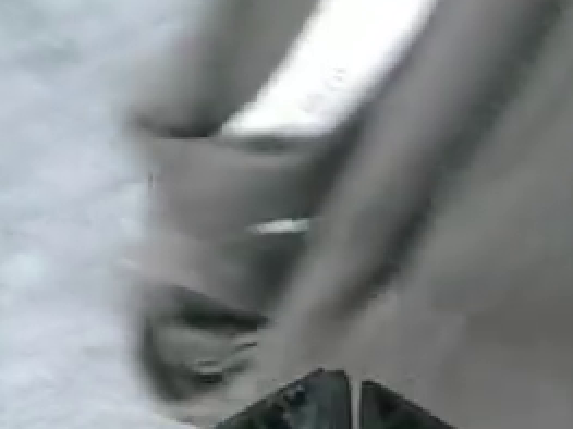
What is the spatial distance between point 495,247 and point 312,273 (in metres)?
0.031

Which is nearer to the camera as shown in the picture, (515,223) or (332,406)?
(332,406)

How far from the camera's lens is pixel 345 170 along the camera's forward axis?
0.159 meters

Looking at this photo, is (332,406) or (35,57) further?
(35,57)

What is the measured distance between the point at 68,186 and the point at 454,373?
7.5 centimetres

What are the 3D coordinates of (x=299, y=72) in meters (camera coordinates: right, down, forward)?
(0.002, -0.022, 0.153)

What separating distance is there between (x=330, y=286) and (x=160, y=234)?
0.031 meters

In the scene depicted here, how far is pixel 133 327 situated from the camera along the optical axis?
0.609 feet

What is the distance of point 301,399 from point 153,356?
0.217 feet

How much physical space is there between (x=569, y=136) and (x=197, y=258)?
0.216 ft

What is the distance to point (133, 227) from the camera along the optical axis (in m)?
0.178

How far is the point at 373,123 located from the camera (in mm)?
155

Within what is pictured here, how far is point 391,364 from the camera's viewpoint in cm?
17.4

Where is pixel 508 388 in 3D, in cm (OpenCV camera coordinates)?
(3.9, 3.1, 17.1)

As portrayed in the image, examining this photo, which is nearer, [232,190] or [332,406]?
[332,406]

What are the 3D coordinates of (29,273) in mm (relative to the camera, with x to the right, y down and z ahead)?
(-46, 11, 184)

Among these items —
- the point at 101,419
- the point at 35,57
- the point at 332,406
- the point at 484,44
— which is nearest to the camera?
the point at 332,406

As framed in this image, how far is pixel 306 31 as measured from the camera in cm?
15.1

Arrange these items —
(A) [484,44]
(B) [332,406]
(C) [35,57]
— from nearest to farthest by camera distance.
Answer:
(B) [332,406], (A) [484,44], (C) [35,57]

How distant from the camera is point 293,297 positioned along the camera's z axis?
17.0cm

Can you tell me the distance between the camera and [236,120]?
157mm

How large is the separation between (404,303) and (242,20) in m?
0.054

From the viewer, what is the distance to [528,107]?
152 mm
